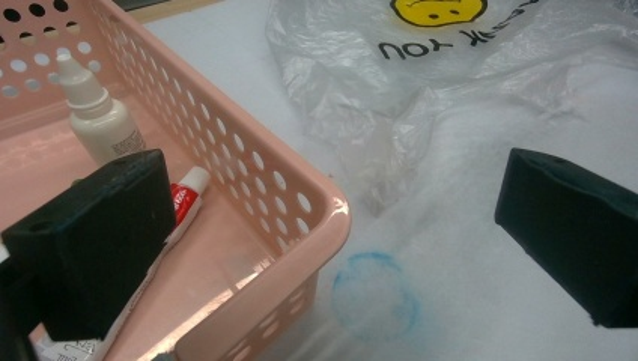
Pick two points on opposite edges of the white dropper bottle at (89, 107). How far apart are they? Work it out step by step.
True size ~ 2.4 cm
Opposite edges: (71, 118), (111, 96)
Size in the image = sqrt((111 - 71)**2 + (118 - 96)**2) = 46 px
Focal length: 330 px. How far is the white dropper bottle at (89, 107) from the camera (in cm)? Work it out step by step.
Distance from the camera = focal length * true size / size in the image = 330 * 2.4 / 46 = 17.2 cm
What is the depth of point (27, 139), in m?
0.240
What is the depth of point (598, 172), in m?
0.233
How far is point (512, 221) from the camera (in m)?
0.078
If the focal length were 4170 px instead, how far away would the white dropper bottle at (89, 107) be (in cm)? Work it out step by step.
Distance from the camera = focal length * true size / size in the image = 4170 * 2.4 / 46 = 217.6 cm
